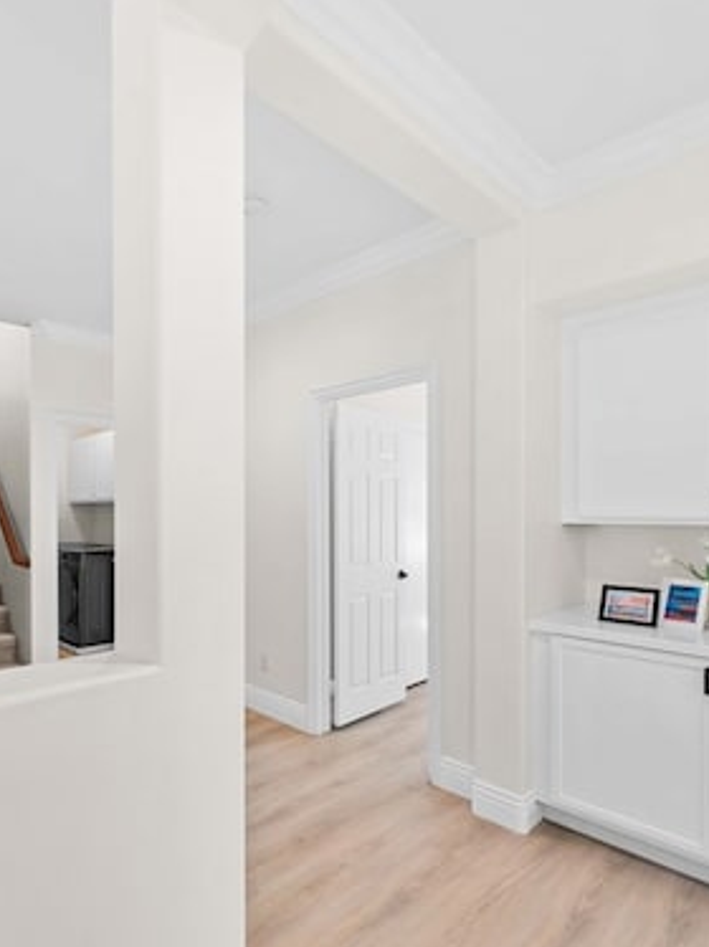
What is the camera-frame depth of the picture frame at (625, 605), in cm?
252.3
